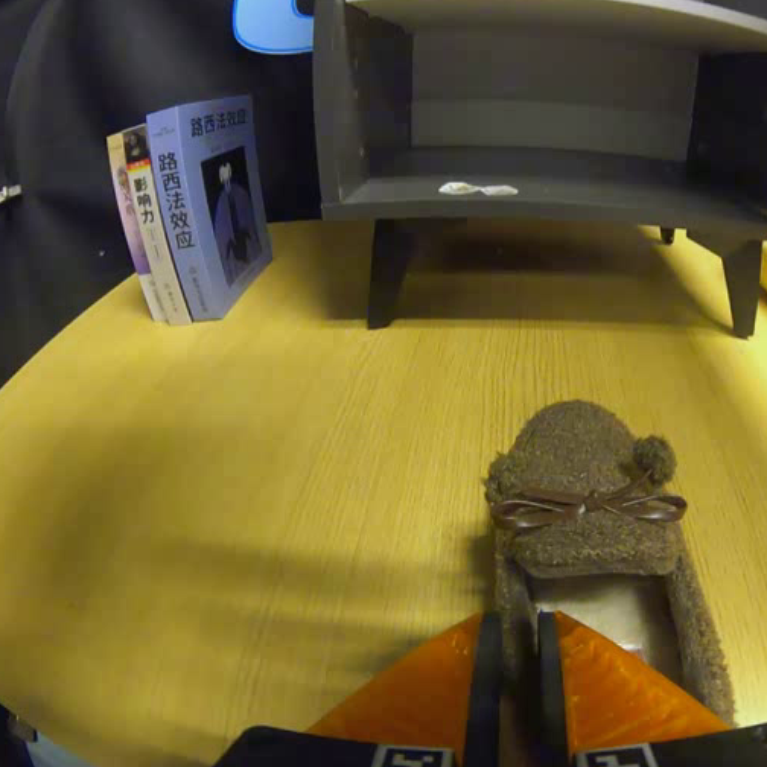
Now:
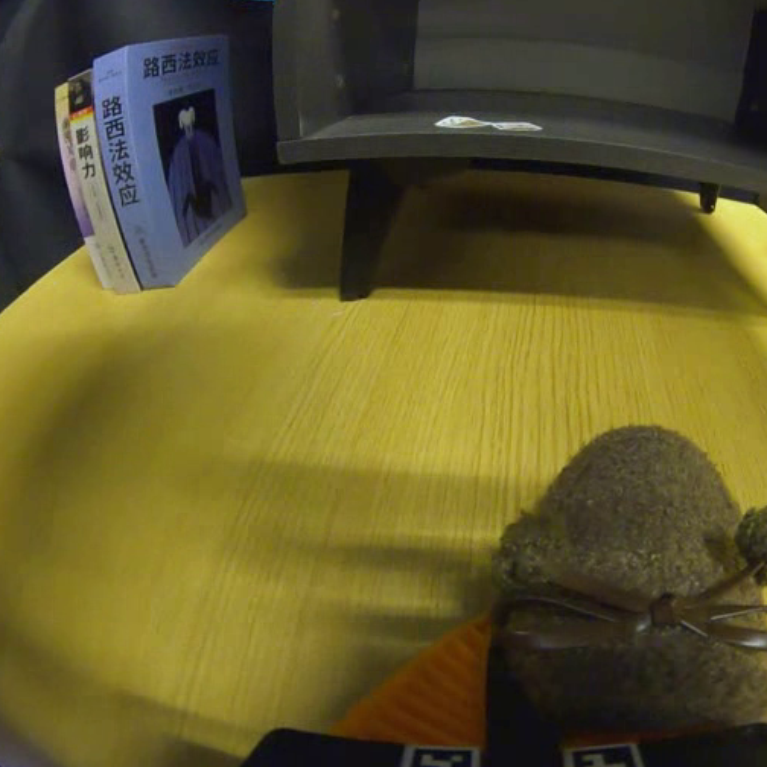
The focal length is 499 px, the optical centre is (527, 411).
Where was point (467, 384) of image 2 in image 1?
[471, 387]
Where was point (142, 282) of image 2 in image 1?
[193, 315]
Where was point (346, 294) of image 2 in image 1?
[372, 324]
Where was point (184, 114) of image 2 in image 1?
[224, 169]
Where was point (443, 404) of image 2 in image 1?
[454, 401]
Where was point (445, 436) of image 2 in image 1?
[457, 422]
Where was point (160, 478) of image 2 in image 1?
[238, 460]
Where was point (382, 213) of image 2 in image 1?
[401, 258]
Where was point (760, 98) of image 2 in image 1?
[705, 140]
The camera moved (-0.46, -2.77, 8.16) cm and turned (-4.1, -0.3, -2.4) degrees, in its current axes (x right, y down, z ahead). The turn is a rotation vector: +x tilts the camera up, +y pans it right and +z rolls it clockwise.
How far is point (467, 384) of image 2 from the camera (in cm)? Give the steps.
Match in image 1: (471, 387)
Lens distortion: small
Without the rotation = (471, 387) rotated by (4.1, 0.3, 2.4) degrees = (475, 349)
Disparity in y = 349 - 384 = -35 px
Pixels from centre = 349 - 411 = -62 px
Depth = (focal length × move down - pixels from centre × move ahead) / disparity = (499 × (-2.77) - (-62) × 8.16) / (-35) = (-1382.23 - (-505.92)) / (-35) = -876.31 / (-35) = 25.0 cm
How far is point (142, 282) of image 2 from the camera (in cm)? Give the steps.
Match in image 1: (193, 315)
Lens distortion: too large to triangulate
Depth by eye ≈ 28.1 cm
